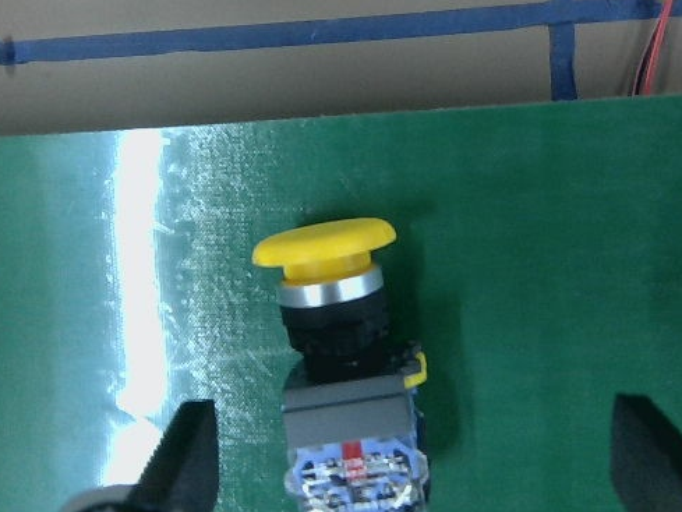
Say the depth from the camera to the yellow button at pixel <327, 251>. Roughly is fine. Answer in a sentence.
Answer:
The yellow button at pixel <327, 251> appears at a camera distance of 18 centimetres.
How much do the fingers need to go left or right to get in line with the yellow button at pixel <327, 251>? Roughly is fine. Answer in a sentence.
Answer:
Taken left-right from the claw, the yellow button at pixel <327, 251> is located 2 centimetres to the left.
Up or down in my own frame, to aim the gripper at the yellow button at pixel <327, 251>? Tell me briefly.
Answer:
The gripper should go up.
